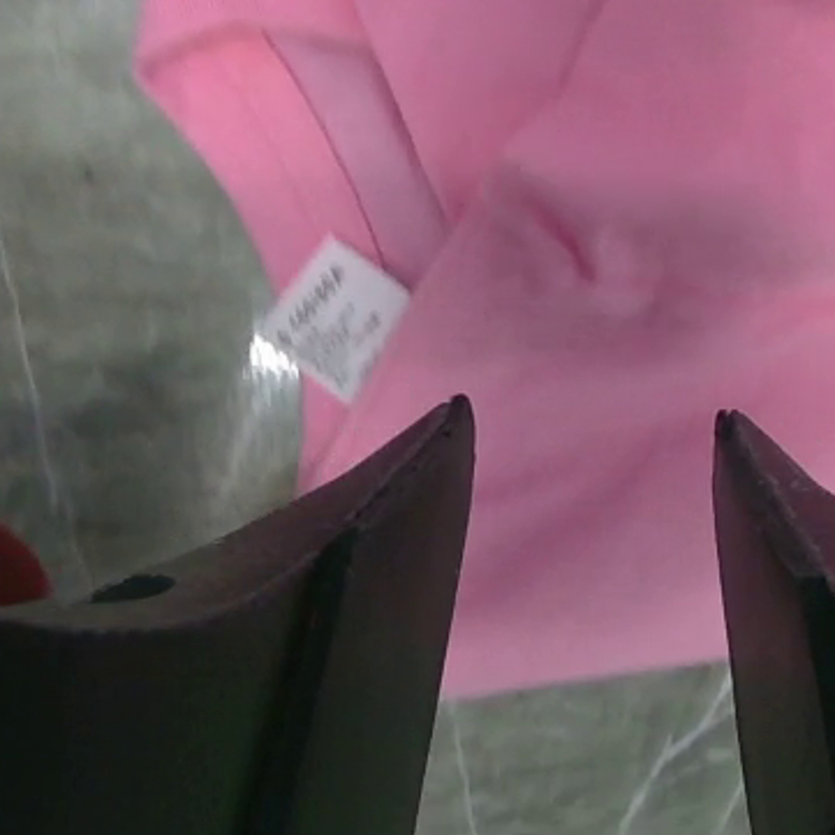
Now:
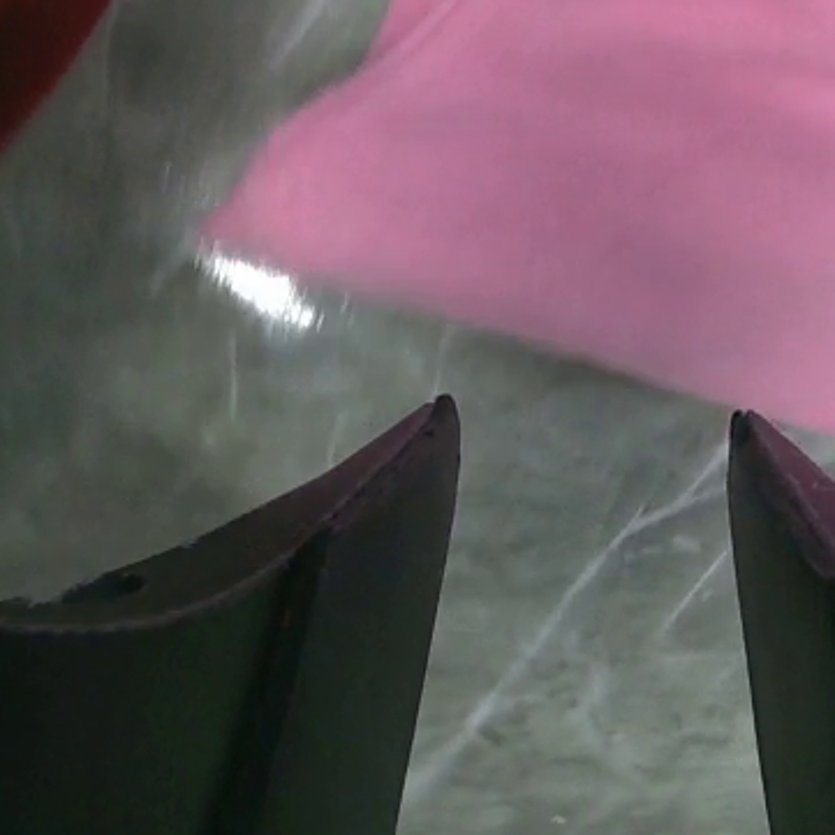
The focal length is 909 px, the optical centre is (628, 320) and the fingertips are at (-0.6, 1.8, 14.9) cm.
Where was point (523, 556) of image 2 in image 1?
[573, 806]
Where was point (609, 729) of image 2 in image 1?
out of view
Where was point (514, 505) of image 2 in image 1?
[552, 771]
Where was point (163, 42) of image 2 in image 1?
[117, 512]
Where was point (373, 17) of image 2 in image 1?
[294, 439]
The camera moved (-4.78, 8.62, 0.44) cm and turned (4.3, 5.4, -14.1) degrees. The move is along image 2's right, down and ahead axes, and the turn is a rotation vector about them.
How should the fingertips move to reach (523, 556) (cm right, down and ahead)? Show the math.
Same point in image 1: (573, 806)
Lens distortion: small
Without the rotation = (573, 806) rotated by (-4.3, -5.4, 14.1) degrees = (349, 865)
Shift in y = 865 - 556 = 309 px
Pixels from centre = 865 - 320 = 545 px
Depth = (focal length * move down - pixels from centre * move ahead) / shift = (909 * 8.62 - 545 * 0.44) / 309 = (7835.58 - 239.8) / 309 = 7595.78 / 309 = 24.6 cm
Right of the camera = (x - centre x) * depth / focal length = (523 - 628) * 24.6 / 909 = -2.8 cm
Down from the camera = (y - centre y) * depth / focal length = (556 - 320) * 24.6 / 909 = 6.4 cm
Offset = (right, down, depth) - fingertips = (-2.8, 6.4, 24.6) - (-0.6, 1.8, 14.9) = (-2.2, 4.6, 9.7) cm
Is that point where the fingertips would close? no
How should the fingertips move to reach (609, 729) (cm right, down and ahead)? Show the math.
Same point in image 1: out of view, so can't triangulate
Estimated depth: about 26.5 cm
Right of the camera = (x - centre x) * depth / focal length = (609 - 628) * 26.5 / 909 = -0.6 cm
Down from the camera = (y - centre y) * depth / focal length = (729 - 320) * 26.5 / 909 = 11.9 cm
Offset = (right, down, depth) - fingertips = (-0.6, 11.9, 26.5) - (-0.6, 1.8, 14.9) = (0.0, 10.1, 11.6) cm
Is that point where the fingertips would close? no
